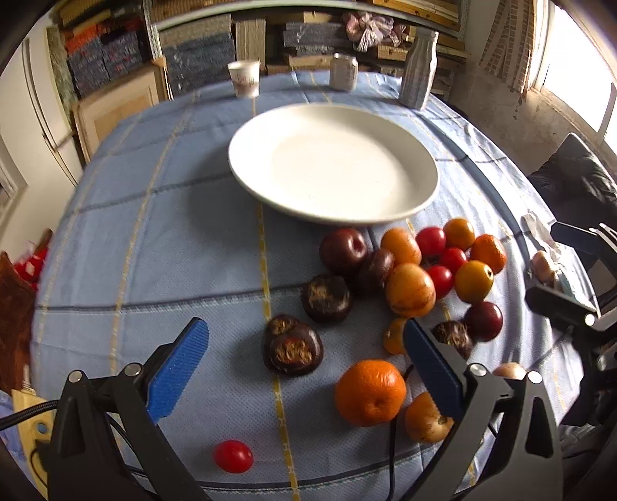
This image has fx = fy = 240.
Range to the spot at column 269, row 93 (metres)?
Answer:
about 0.441 m
Could you estimate how far the spot at column 375, row 365 is from the camera (metres)?
Answer:
about 0.132 m
Camera-to-spot at column 279, row 59 range (metres)?
Answer:
about 1.044 m
what is distance of the spot at column 262, row 99 to the camera
Answer in metres.
Answer:
about 0.422 m
